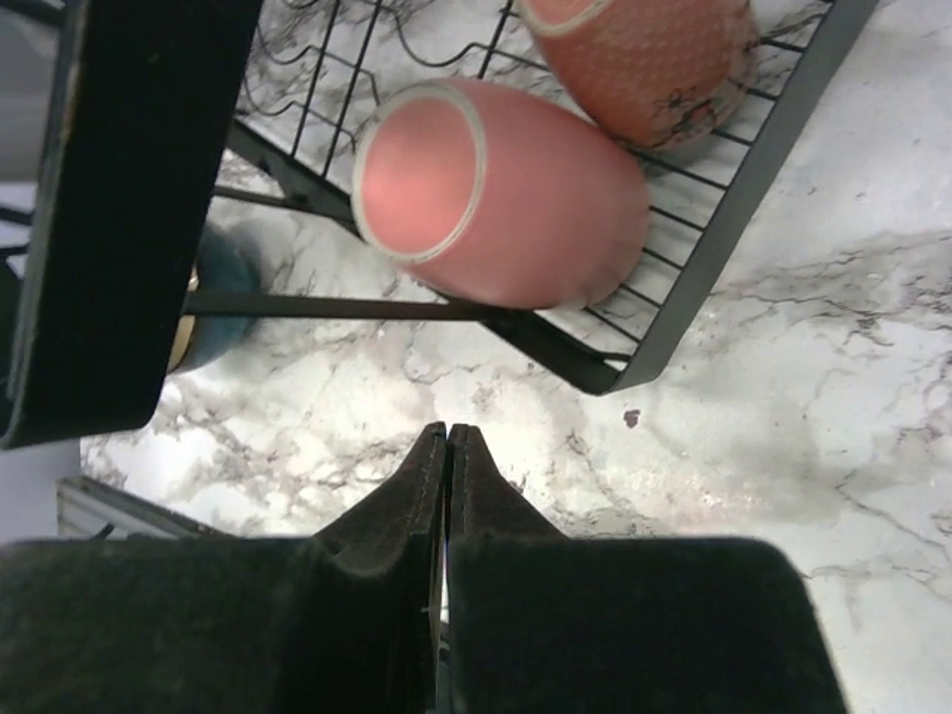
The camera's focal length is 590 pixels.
the pink mug at (491, 192) width ... 7.1 cm.
the pink mug at (491, 192) depth from viewpoint ... 17.1 cm.
